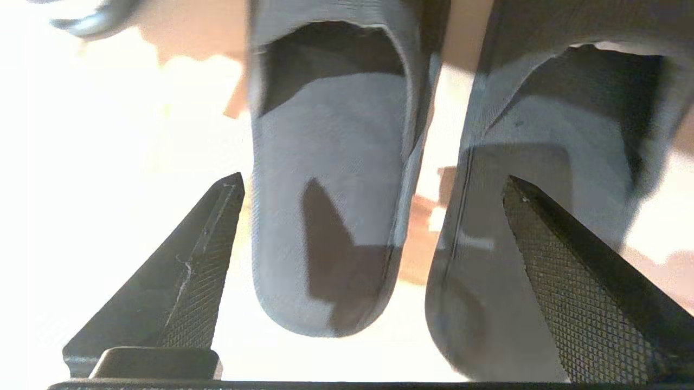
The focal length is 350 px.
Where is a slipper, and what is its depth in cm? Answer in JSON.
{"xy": [579, 106], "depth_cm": 17.8}
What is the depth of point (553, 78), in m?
0.18
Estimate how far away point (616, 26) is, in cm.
17.0
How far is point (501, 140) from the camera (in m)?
0.18
